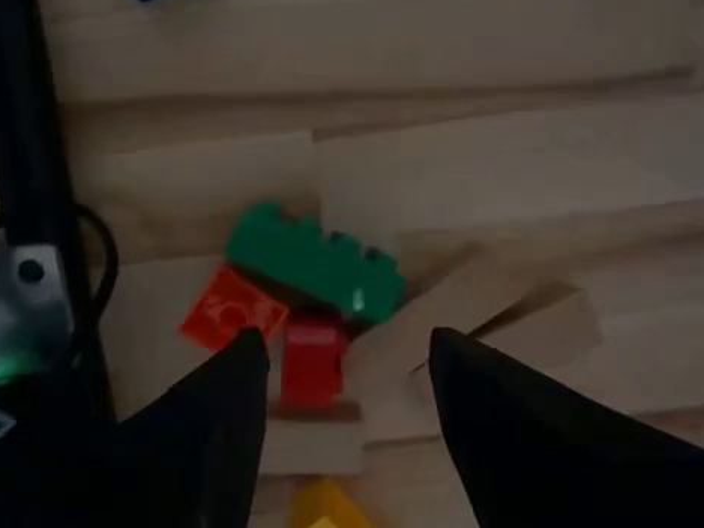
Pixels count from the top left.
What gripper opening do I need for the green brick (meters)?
0.023

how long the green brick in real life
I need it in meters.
0.064

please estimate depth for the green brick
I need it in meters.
0.176

